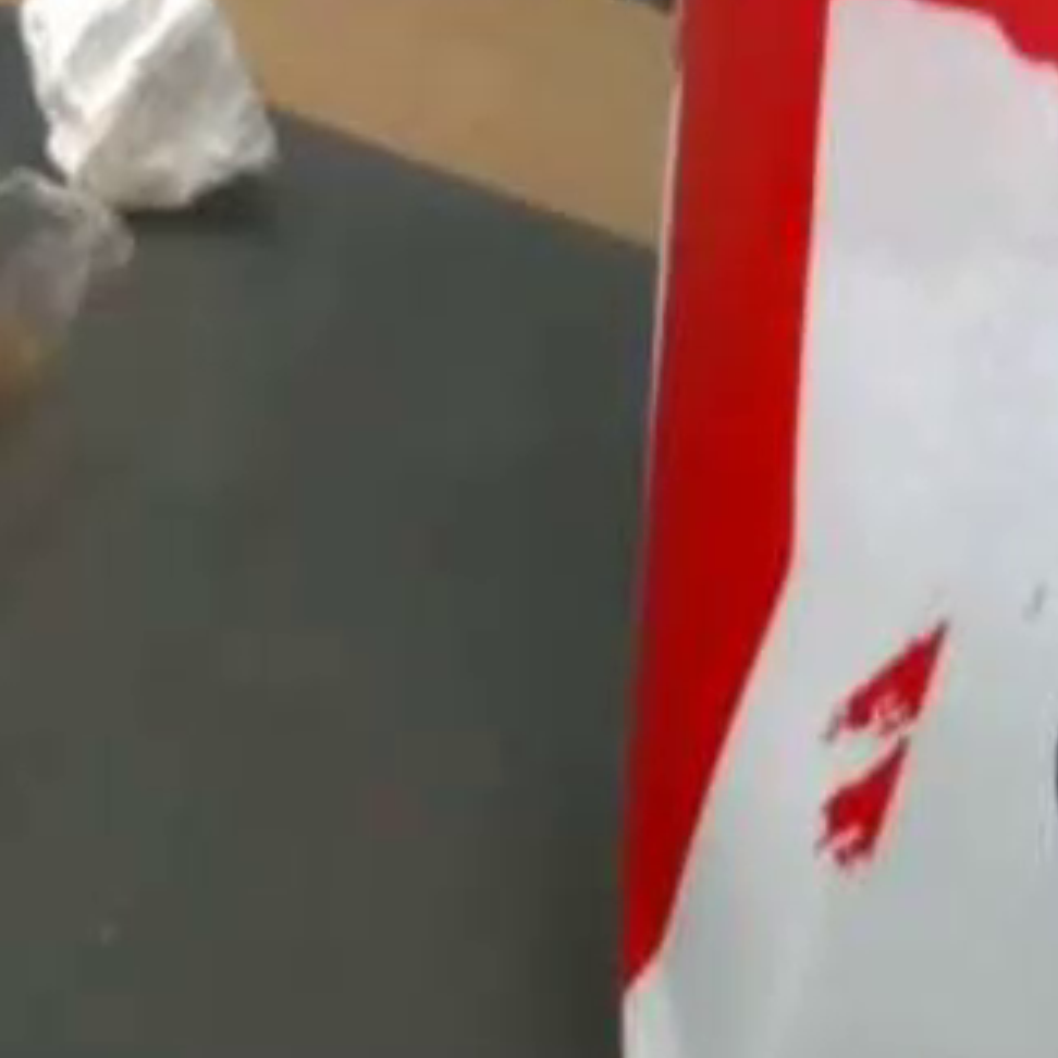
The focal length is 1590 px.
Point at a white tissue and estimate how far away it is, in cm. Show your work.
Pixel: (145, 83)
Edge pixels: (36, 88), (217, 12)
Size in pixels = sqrt((217 - 36)^2 + (88 - 12)^2) = 196 px
Real size: about 5.1 cm
Distance from the camera = focal length * real size / size in pixels = 1590 * 5.1 / 196 = 41.4 cm
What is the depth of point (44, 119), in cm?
47.3
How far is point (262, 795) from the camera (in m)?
0.280
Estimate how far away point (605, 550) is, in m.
0.359
